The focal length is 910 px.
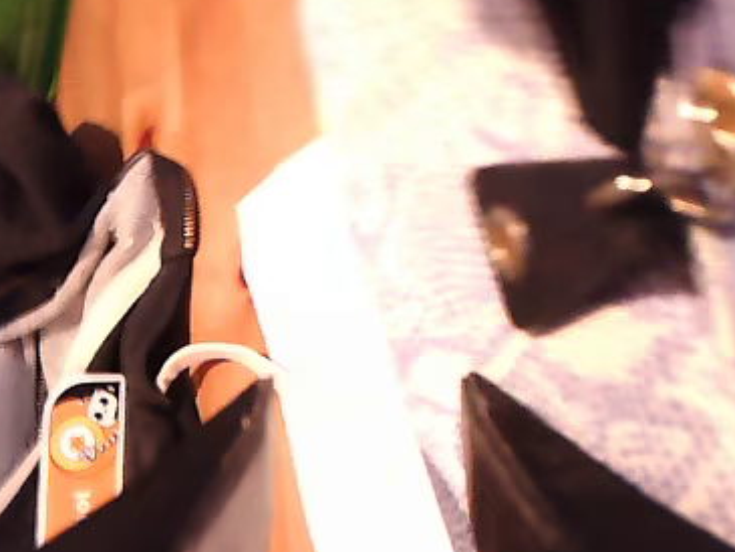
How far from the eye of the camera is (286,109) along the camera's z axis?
0.393 metres

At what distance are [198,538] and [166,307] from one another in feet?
1.066

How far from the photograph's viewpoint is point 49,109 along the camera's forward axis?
427 millimetres

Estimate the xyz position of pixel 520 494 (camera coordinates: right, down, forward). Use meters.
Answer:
(0.017, 0.024, 0.104)

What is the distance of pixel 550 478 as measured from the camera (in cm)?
10.1

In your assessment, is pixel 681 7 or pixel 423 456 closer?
pixel 681 7

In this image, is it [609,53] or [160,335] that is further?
[160,335]

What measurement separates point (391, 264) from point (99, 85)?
0.231 m

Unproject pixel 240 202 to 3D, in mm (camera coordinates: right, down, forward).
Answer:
(-57, -33, 404)

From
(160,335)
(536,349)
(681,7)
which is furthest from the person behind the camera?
(160,335)

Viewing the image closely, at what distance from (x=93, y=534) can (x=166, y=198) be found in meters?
0.345

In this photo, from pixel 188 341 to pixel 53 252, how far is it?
79 mm

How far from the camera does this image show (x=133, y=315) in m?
0.421

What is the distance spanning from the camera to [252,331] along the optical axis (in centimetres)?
39.1

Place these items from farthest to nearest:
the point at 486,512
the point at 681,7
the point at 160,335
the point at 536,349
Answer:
the point at 160,335 > the point at 536,349 > the point at 486,512 > the point at 681,7

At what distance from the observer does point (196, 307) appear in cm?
41.6

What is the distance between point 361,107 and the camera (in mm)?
365

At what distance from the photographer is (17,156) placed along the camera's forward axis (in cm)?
41.5

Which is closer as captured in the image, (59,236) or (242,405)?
(242,405)

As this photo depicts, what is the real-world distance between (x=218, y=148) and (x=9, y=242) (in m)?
0.108

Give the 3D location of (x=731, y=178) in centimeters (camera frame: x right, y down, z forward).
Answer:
(3.3, -0.9, 8.3)

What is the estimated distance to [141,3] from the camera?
18.53 inches

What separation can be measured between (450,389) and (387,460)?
1.47 inches
